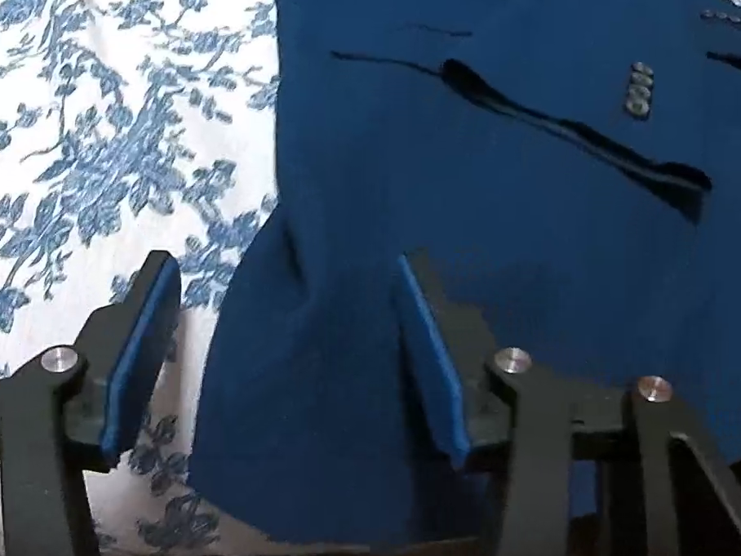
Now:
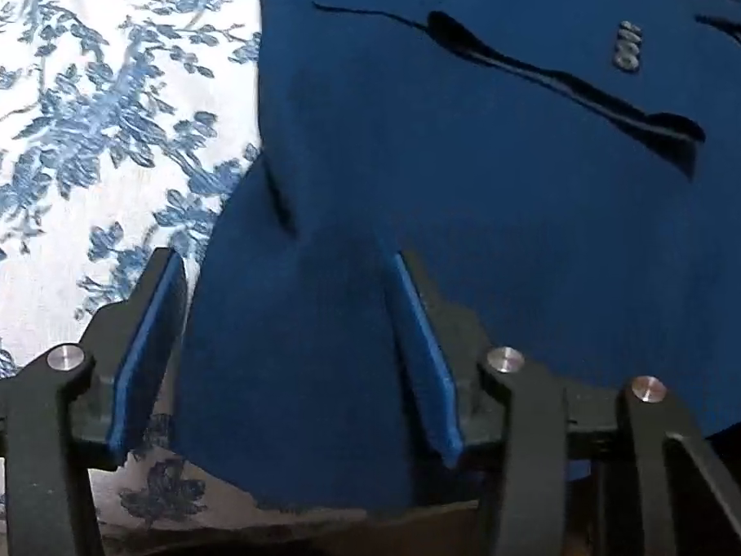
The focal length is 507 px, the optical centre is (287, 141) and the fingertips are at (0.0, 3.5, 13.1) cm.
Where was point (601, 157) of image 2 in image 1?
[606, 208]
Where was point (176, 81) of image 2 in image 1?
[195, 127]
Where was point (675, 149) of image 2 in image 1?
[682, 197]
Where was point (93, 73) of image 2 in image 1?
[113, 116]
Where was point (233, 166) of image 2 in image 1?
[251, 217]
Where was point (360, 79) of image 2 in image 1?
[374, 130]
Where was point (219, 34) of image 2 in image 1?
[236, 77]
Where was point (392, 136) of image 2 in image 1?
[404, 190]
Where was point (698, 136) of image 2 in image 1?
[706, 185]
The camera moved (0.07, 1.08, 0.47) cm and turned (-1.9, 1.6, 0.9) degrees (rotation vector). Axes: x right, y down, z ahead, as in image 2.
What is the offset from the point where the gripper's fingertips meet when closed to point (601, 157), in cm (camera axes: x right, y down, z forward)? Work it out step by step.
In image 1: (606, 208)
Lens distortion: too large to triangulate
Depth by eye: about 15.1 cm
Right of the camera: about 10.9 cm
Down from the camera: about 0.6 cm
Offset = (right, down, depth) - fingertips = (10.9, 0.6, 15.1) - (0.0, 3.5, 13.1) = (10.9, -2.9, 2.0) cm
Is that point where the fingertips would close? no
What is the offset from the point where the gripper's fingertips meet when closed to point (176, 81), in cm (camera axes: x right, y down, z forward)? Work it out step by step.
In image 1: (195, 127)
Lens distortion: small
Without the rotation = (195, 127) rotated by (1.9, -1.6, -0.9) degrees = (180, 112)
Shift in y = 112 - 81 = 31 px
Pixels from centre = 112 - 141 = -29 px
Depth = (focal length * move down - pixels from centre * move ahead) / shift = (507 * 1.08 - (-29) * 0.47) / 31 = (547.56 - (-13.63)) / 31 = 561.19 / 31 = 18.1 cm
Right of the camera = (x - centre x) * depth / focal length = (176 - 287) * 18.1 / 507 = -4.0 cm
Down from the camera = (y - centre y) * depth / focal length = (81 - 141) * 18.1 / 507 = -2.1 cm
Offset = (right, down, depth) - fingertips = (-4.0, -2.1, 18.1) - (0.0, 3.5, 13.1) = (-4.0, -5.6, 5.0) cm
Is that point where the fingertips would close? no
